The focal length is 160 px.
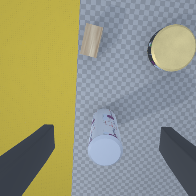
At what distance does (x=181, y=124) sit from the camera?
36.3 centimetres

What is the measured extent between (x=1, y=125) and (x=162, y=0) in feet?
4.59

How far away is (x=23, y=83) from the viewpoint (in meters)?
1.22

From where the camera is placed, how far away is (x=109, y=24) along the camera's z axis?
31.6 centimetres

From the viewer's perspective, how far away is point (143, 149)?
381 millimetres

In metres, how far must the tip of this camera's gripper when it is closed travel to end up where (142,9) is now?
0.28

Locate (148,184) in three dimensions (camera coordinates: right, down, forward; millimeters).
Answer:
(130, 222, 404)

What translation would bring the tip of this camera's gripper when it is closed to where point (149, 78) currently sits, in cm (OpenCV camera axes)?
(10.3, -7.7, 20.1)

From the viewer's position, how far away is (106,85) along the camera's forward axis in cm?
34.5

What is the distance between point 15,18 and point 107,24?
1.06 metres

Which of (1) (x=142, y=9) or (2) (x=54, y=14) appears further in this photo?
(2) (x=54, y=14)

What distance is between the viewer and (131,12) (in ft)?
1.02

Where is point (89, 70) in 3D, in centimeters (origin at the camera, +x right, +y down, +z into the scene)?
(-1.9, -5.8, 33.9)

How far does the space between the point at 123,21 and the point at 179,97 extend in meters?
0.20

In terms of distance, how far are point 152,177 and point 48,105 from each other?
1011mm

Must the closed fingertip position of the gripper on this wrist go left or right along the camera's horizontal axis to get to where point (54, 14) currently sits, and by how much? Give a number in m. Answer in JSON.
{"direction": "left", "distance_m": 0.302}

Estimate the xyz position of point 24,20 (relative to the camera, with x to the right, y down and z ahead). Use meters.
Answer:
(-0.504, -0.528, 1.110)

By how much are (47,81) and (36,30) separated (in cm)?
35.7

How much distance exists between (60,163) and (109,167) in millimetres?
1109

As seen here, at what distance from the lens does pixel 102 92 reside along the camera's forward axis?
13.76 inches

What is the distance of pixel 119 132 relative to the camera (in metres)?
0.37

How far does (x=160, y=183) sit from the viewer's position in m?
0.40
